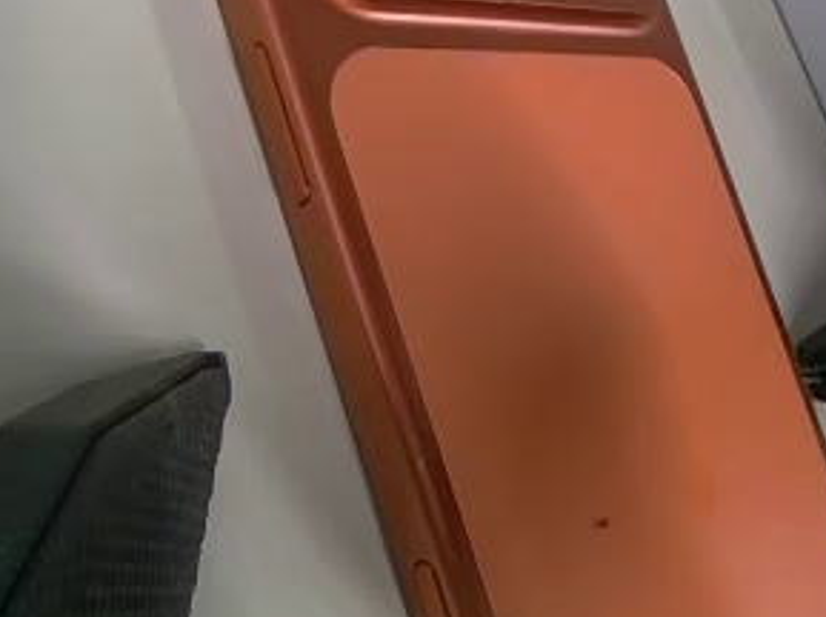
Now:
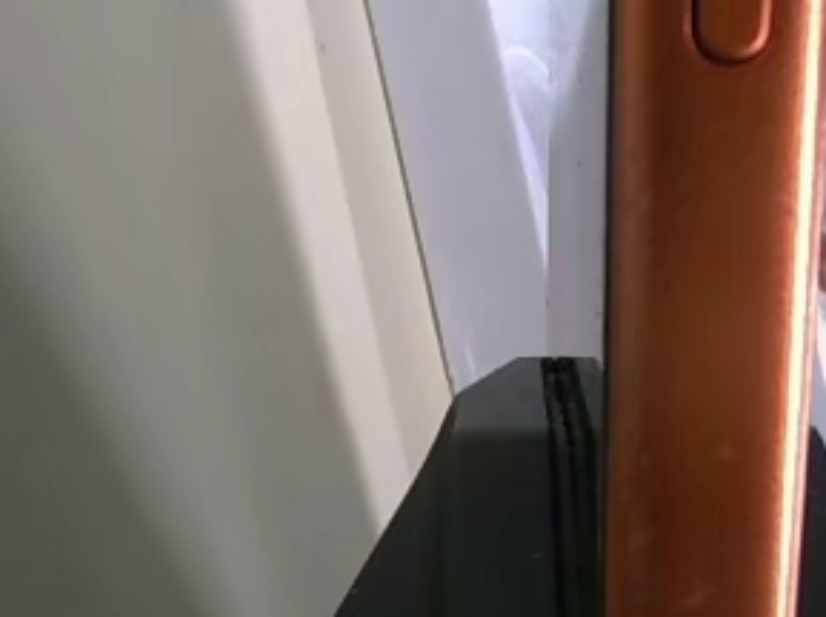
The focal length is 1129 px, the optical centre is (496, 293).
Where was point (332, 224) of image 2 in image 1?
[753, 133]
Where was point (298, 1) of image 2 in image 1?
out of view
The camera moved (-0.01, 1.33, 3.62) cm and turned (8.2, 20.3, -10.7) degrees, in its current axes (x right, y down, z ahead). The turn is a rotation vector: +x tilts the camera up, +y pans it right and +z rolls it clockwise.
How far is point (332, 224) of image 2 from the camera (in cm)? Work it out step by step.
Same point in image 1: (753, 133)
Lens distortion: small
With the camera's turn undone = (753, 133) rotated by (-8.2, -20.3, 10.7) degrees = (359, 310)
Disparity in y = 310 - 224 = 86 px
Pixels from centre = 310 - 293 = 17 px
Depth = (focal length * move down - pixels from centre * move ahead) / disparity = (1129 * 1.33 - 17 * 3.62) / 86 = (1501.57 - 61.54) / 86 = 1440.03 / 86 = 16.7 cm
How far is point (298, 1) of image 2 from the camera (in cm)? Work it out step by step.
Same point in image 1: out of view, so can't triangulate
Estimated depth: about 17.5 cm
